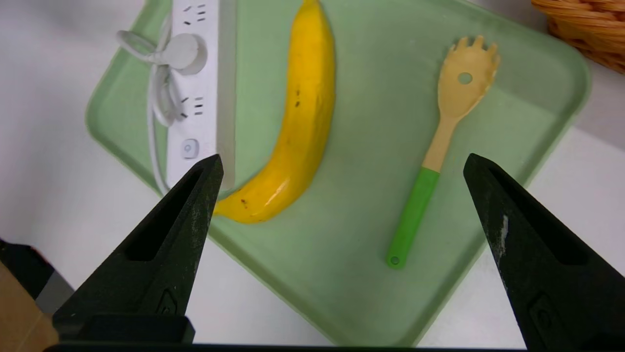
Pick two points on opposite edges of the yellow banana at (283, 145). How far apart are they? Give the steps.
Physical size: about 16.1 cm
Edges: (251, 222), (331, 33)
Apparent size = sqrt((331 - 251)^2 + (222 - 33)^2) = 205 px
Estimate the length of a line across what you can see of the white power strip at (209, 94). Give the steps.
Physical size: about 4.7 cm
Edges: (178, 94), (235, 94)
Apparent size = 235 - 178 = 57 px
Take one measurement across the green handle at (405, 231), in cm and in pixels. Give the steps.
Physical size: about 7.6 cm
Edges: (391, 267), (430, 169)
Apparent size = sqrt((430 - 391)^2 + (267 - 169)^2) = 105 px
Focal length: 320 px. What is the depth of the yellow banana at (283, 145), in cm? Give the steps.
Depth = focal length * physical size / apparent size = 320 * 16.1 / 205 = 25.1 cm
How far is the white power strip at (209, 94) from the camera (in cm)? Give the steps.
Depth = focal length * physical size / apparent size = 320 * 4.7 / 57 = 26.4 cm
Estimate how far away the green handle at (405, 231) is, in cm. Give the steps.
Depth = focal length * physical size / apparent size = 320 * 7.6 / 105 = 23.2 cm
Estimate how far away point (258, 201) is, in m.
0.238
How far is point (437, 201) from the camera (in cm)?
23.5
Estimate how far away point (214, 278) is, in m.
0.282
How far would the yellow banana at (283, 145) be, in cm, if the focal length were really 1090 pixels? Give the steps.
Depth = focal length * physical size / apparent size = 1090 * 16.1 / 205 = 85.6 cm
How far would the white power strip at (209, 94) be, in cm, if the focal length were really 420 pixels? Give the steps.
Depth = focal length * physical size / apparent size = 420 * 4.7 / 57 = 34.6 cm
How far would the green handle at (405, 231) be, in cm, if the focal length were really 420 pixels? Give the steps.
Depth = focal length * physical size / apparent size = 420 * 7.6 / 105 = 30.4 cm
